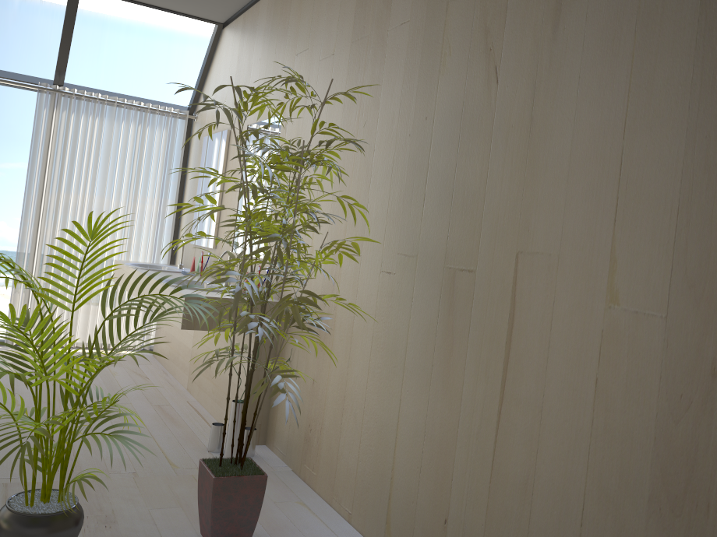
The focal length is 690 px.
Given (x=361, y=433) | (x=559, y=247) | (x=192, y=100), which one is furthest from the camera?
(x=192, y=100)

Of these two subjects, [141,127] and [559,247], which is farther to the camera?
[141,127]

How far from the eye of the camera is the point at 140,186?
575 cm

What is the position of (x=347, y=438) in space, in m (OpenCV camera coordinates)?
(-0.04, 0.72, 2.96)

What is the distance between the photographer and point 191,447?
358 cm

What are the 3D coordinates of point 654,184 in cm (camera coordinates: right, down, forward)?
(72, -21, 169)

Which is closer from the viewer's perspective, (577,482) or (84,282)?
(577,482)

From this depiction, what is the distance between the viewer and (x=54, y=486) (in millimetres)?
2868

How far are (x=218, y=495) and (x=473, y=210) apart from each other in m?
1.33

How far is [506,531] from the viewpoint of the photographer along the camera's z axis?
80.9 inches

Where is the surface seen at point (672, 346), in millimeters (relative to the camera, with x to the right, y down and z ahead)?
(725, 179, 1613)

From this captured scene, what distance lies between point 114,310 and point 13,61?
14408 millimetres

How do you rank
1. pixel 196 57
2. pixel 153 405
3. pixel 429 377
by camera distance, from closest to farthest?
pixel 429 377
pixel 153 405
pixel 196 57

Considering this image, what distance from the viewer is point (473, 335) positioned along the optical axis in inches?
89.2

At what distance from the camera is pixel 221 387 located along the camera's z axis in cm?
410

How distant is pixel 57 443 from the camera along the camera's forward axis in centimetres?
240

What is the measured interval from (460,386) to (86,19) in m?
15.1

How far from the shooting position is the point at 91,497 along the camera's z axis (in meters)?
2.80

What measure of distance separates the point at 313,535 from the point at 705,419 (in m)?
1.66

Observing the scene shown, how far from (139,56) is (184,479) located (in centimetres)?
1390

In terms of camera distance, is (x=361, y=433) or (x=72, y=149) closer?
(x=361, y=433)

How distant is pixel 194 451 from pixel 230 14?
3275mm

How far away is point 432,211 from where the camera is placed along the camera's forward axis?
8.33 feet
